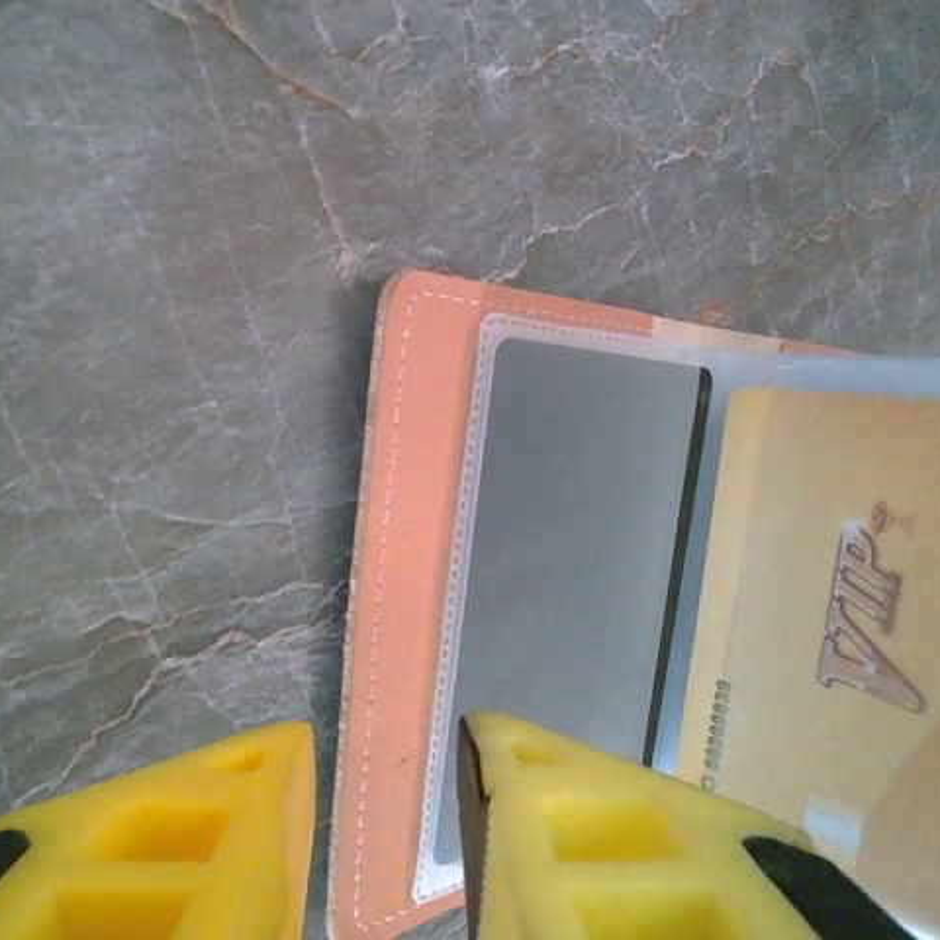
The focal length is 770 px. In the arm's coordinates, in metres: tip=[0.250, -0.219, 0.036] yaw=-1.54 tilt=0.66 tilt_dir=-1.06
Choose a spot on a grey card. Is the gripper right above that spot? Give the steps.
Grey card: at (592, 439)
Where the gripper would land: (288, 681)
Error right in the image ≈ 0.058 m
Error up in the image ≈ 0.032 m
Image right, in the arm's axes = (cos(yaw), sin(yaw)) = (cos(-1.54), sin(-1.54)) = (0.031, -1.000)
Image up, in the arm's axes = (-sin(yaw), cos(yaw)) = (1.000, 0.031)
Move = error right × image right + error up × image up = 0.058 × (0.031, -1.000) + 0.032 × (1.000, 0.031) = (0.034, -0.057) m
Goal = tip + move = (0.250, -0.219) + (0.034, -0.057) = (0.284, -0.276) m
Length of the move = √(0.034² + (-0.057)²) = 0.066 m
Lined up (within 0.02 m)? 0.066 ≥ 0.02, so no
